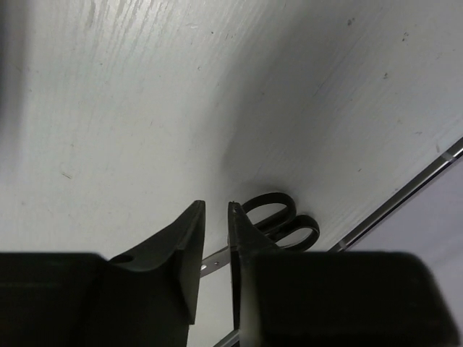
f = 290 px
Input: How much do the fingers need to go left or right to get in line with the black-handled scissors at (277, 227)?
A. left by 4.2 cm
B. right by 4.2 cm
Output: B. right by 4.2 cm
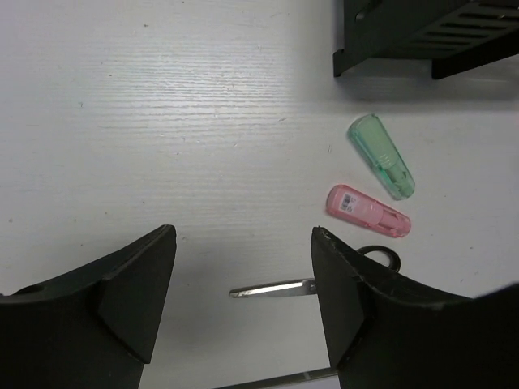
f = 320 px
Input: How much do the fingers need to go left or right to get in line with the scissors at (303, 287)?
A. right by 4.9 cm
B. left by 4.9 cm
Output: A. right by 4.9 cm
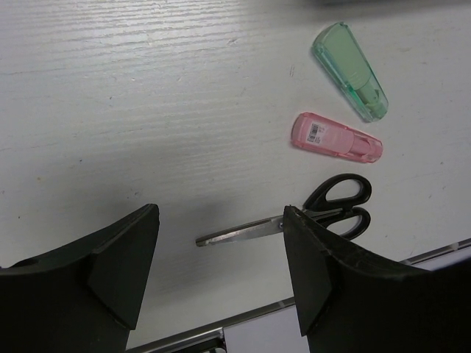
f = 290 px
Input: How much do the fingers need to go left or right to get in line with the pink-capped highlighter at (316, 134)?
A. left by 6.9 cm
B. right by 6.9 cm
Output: B. right by 6.9 cm
